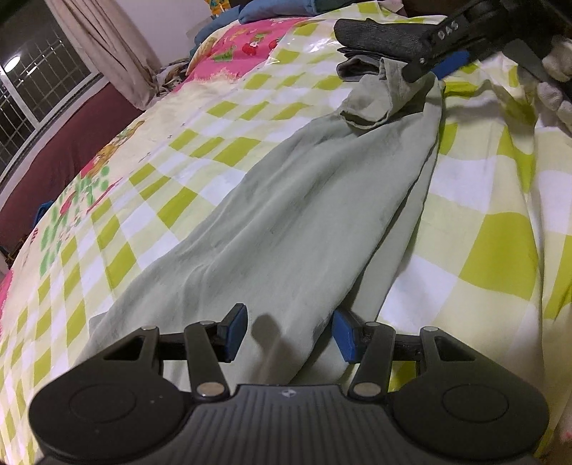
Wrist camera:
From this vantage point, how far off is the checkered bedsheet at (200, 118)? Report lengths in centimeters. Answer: 51.7 cm
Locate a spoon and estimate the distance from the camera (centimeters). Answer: I don't see the spoon anywhere in the frame.
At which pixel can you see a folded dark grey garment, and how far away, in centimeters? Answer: (378, 37), 29.4 cm
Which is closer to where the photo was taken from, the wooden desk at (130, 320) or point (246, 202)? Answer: The camera can't see the wooden desk from here.
